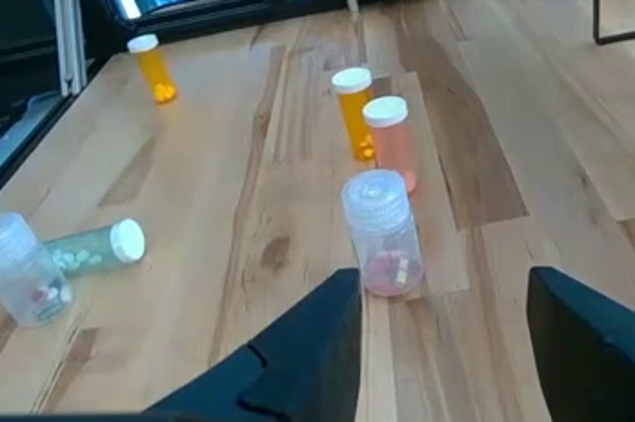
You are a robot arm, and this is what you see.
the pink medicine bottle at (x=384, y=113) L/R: left
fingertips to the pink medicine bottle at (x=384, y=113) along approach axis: 24 cm
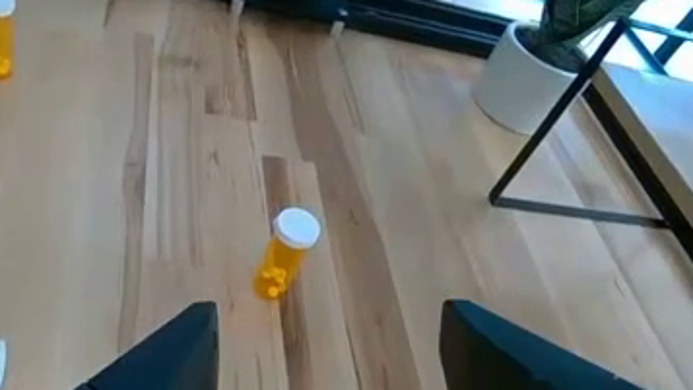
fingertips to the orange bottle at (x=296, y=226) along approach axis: 24 cm
